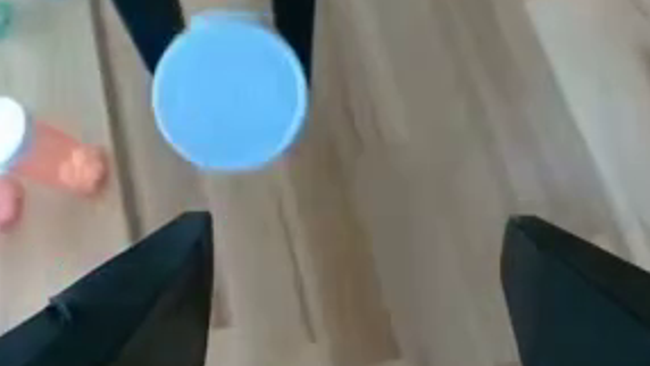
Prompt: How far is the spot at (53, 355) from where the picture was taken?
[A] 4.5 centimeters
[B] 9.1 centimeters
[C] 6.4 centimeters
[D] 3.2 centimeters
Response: [C]

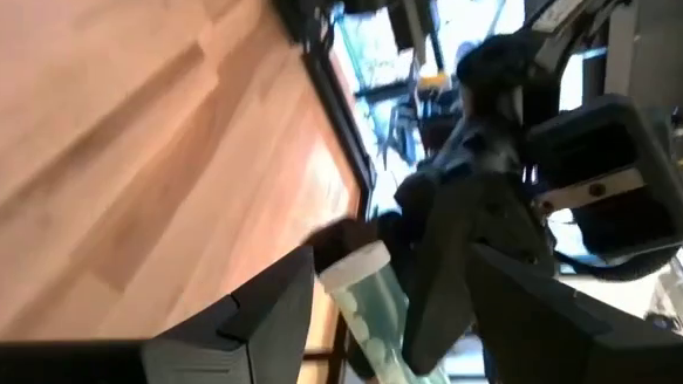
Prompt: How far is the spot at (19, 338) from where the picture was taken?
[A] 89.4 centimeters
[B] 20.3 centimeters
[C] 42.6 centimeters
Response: [B]

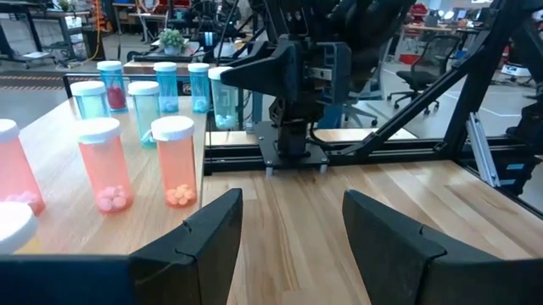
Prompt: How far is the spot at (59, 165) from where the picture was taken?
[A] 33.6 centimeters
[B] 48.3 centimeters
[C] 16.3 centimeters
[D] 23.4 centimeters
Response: [D]

